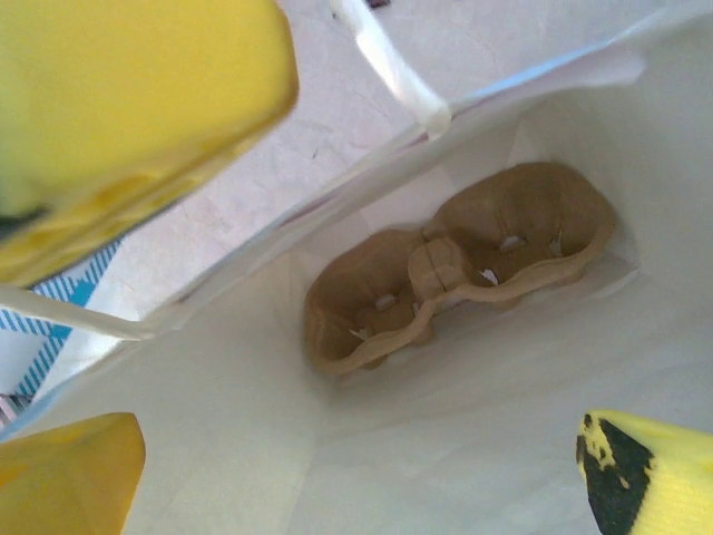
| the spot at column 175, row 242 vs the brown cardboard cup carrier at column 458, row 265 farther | The spot at column 175, row 242. |
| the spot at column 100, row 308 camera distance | 21 inches. |
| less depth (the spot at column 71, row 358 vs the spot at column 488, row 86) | The spot at column 488, row 86. |
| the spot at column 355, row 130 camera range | 18 inches. |
